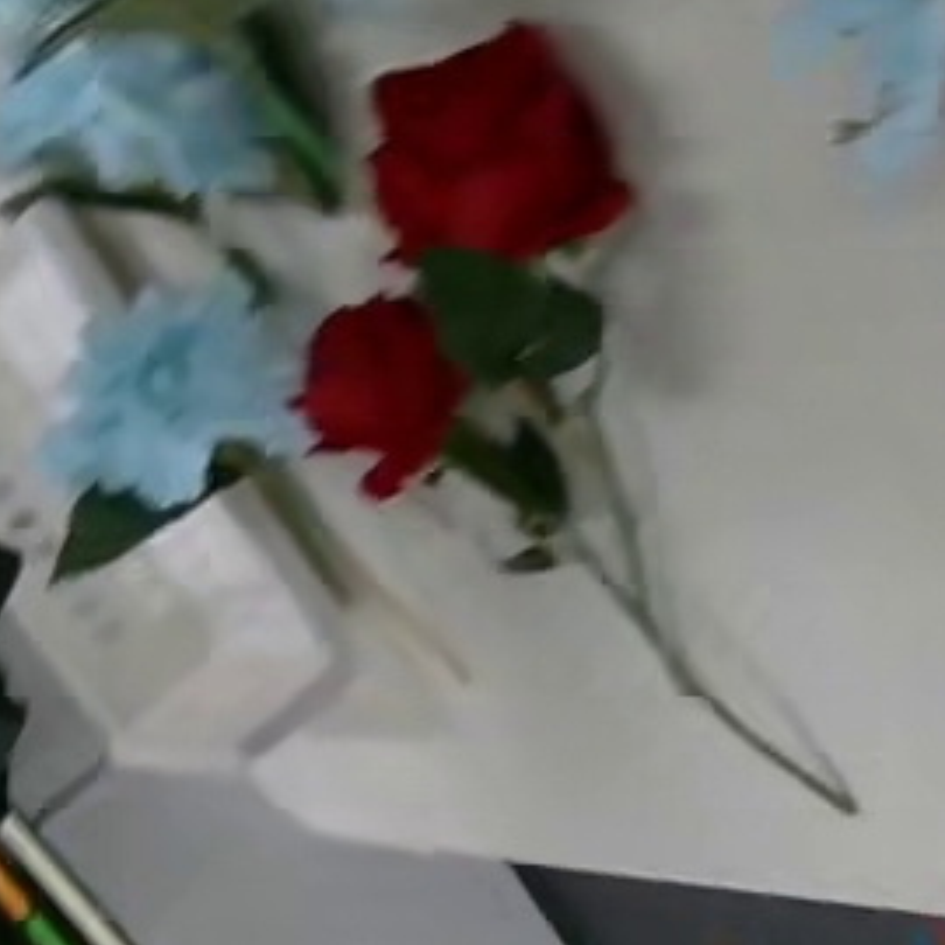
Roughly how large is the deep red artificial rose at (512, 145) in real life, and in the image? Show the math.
Actual size ≈ 7.4 cm
Edge pixels: (379, 196), (592, 115)
Size in the image = √((592 - 379)² + (196 - 115)²) = 228 px
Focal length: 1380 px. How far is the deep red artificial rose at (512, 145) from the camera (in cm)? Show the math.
Distance = focal length · actual size / size in the image = 1380 · 7.4 / 228 = 44.8 cm
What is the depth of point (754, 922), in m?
2.430
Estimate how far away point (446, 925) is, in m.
2.891
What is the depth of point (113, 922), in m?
2.031
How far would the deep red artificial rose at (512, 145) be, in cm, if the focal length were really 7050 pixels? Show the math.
Distance = focal length · actual size / size in the image = 7050 · 7.4 / 228 = 228.8 cm
